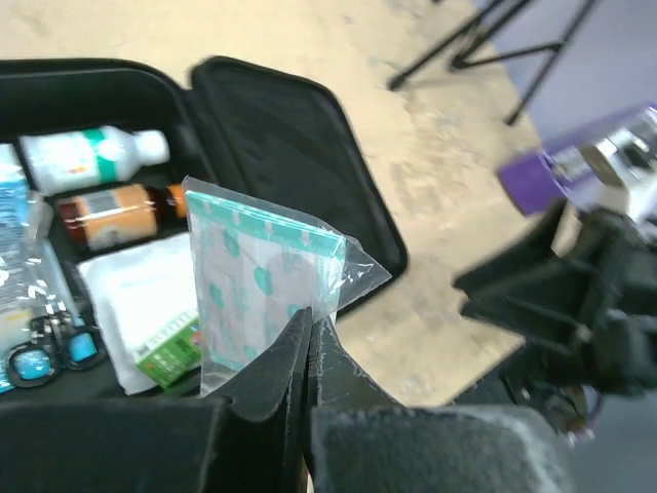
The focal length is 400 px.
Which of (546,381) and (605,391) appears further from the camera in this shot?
(546,381)

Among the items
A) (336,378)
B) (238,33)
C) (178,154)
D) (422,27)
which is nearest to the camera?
(336,378)

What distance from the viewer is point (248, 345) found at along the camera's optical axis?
16.2cm

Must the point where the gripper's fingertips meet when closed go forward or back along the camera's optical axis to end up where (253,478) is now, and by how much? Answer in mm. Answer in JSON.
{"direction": "back", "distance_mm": 97}

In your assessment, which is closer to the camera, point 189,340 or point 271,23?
point 189,340

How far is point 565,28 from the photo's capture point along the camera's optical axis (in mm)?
669

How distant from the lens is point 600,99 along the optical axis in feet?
2.174

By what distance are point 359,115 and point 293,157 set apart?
19.3 centimetres

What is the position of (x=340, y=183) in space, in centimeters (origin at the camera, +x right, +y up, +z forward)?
(0.5, 6.9, 41.6)

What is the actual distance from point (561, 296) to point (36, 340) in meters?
0.379

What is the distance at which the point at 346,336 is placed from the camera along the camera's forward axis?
42.7cm

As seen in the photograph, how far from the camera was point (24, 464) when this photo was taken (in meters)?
0.030

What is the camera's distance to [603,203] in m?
0.301

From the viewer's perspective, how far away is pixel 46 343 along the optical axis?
28.5 centimetres

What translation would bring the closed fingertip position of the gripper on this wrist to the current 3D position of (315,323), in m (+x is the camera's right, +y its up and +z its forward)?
(0.002, 0.001, -0.023)

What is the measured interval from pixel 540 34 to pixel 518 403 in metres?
0.622

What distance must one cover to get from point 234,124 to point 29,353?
227mm

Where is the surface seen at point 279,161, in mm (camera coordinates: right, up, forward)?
(-49, 78, 355)

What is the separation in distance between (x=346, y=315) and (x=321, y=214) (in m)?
0.123

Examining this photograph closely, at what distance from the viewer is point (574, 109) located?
27.45 inches

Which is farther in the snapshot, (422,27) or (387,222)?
(422,27)

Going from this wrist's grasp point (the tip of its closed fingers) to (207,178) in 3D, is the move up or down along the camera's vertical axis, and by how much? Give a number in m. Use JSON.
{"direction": "up", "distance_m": 0.082}

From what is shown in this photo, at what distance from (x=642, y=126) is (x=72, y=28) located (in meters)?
0.495

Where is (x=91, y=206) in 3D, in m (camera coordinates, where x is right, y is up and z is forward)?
(-0.182, 0.032, 0.296)

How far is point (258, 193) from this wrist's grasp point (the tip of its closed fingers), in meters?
0.191

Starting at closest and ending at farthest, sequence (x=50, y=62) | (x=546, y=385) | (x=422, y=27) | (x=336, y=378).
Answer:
1. (x=336, y=378)
2. (x=50, y=62)
3. (x=546, y=385)
4. (x=422, y=27)

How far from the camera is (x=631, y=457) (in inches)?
23.47
